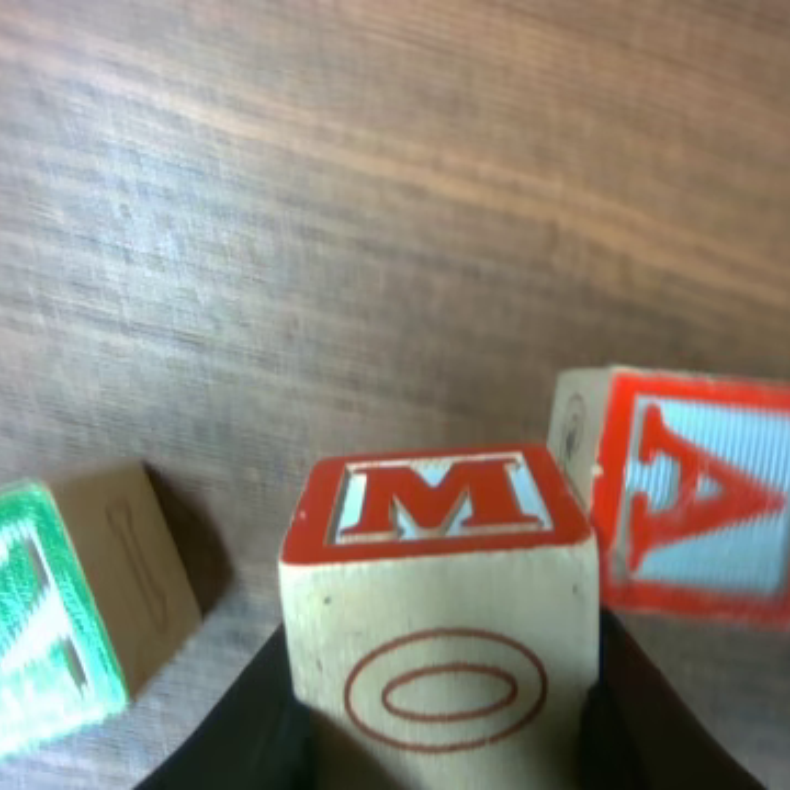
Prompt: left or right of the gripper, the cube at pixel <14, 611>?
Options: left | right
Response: left

